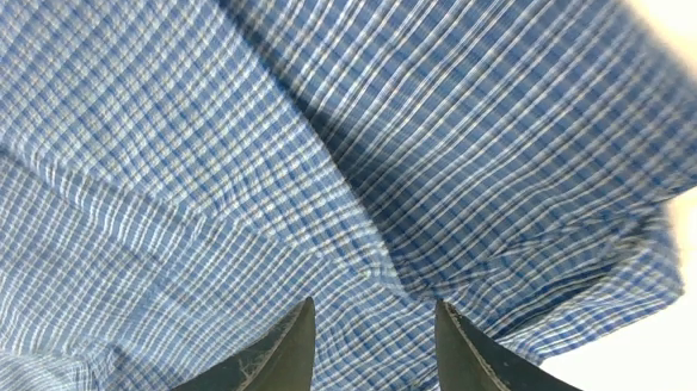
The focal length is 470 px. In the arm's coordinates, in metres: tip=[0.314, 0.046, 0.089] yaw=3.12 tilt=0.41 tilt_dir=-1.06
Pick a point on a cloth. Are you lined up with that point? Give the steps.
Cloth: at (236, 140)
Where the gripper would land: (408, 220)
Gap right in the picture ~ -0.077 m
Gap up in the picture ~ 0.032 m
Picture right, in the arm's axes = (cos(yaw), sin(yaw)) = (cos(3.12), sin(3.12)) = (-1.000, 0.022)
Picture up, in the arm's axes = (-sin(yaw), cos(yaw)) = (-0.022, -1.000)
Move = gap right * picture right + gap up * picture up = -0.077 * (-1.000, 0.022) + 0.032 * (-0.022, -1.000) = (0.076, -0.034) m
New position = tip + move = (0.314, 0.046) + (0.076, -0.034) = (0.390, 0.012) m
Length of the move = sqrt(0.076**2 + (-0.034)**2) = 0.083 m
Lined up (within 0.02 m)? 0.083 >= 0.02, so no
